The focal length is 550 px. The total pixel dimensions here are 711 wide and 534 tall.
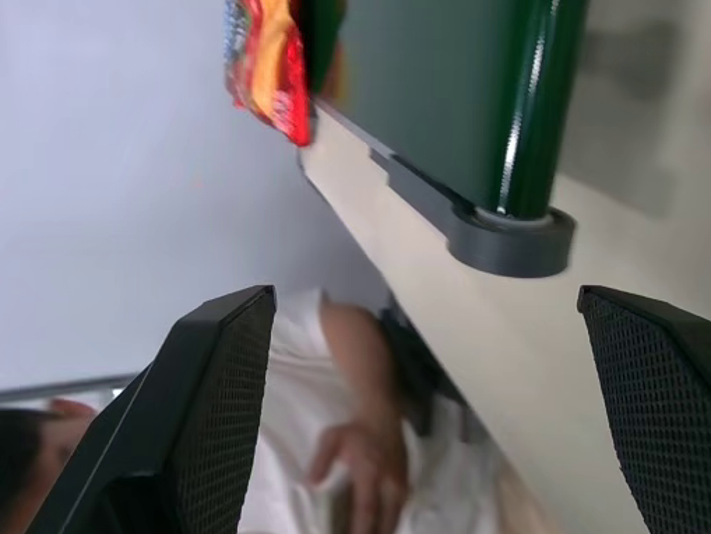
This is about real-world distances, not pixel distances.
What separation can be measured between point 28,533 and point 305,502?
507mm

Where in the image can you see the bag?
(264, 38)

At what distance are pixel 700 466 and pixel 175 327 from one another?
7.1 cm

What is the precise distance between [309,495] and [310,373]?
197 mm

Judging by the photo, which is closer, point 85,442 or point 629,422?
point 85,442

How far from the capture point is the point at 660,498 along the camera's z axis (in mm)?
76

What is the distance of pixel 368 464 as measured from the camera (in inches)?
21.62

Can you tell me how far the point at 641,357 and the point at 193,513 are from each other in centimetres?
6.5

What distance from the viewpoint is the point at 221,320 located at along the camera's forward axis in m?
0.08

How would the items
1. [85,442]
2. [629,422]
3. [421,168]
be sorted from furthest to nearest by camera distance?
[421,168]
[629,422]
[85,442]

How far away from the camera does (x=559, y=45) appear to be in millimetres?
131

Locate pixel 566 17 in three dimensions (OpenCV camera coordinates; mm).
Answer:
(50, -60, 128)

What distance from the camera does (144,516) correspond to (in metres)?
0.06

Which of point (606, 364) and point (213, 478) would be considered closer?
point (213, 478)

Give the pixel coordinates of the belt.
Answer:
[449,58]

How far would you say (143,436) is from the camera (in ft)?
0.20

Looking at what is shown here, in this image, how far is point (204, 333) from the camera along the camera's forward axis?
0.251ft

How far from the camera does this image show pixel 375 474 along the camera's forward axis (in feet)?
1.78

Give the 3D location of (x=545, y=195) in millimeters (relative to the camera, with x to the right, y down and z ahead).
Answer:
(52, -20, 148)
